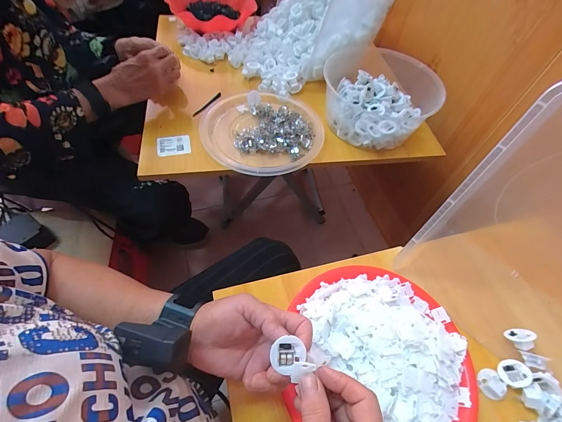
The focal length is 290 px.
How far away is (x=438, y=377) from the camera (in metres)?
0.336

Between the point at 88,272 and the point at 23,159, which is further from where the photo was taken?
the point at 23,159

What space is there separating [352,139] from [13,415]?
0.586 metres

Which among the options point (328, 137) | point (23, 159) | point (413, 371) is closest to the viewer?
point (413, 371)

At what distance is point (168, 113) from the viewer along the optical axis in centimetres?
63.0

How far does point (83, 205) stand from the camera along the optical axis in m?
0.630

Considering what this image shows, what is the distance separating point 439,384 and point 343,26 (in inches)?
26.97

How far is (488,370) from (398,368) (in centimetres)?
13.3

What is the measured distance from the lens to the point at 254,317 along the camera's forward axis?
0.918 feet

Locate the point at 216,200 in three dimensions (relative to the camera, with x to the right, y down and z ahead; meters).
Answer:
(-0.262, -0.041, 1.186)

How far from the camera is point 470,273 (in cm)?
45.5

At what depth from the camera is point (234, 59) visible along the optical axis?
0.720m

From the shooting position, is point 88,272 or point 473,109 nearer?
point 88,272

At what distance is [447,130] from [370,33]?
29.3 cm

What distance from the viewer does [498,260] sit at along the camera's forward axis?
18.47 inches

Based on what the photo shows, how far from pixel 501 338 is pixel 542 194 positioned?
20.4 centimetres

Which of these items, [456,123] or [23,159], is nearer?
[23,159]

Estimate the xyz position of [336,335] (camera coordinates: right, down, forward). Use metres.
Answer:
(0.069, 0.156, 0.367)

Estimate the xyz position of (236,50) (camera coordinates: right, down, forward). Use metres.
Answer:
(-0.110, -0.399, 0.728)

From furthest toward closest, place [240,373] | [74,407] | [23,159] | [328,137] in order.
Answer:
[328,137], [23,159], [240,373], [74,407]

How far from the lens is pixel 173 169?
20.08 inches

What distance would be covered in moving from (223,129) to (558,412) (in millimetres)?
634

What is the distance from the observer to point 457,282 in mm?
444
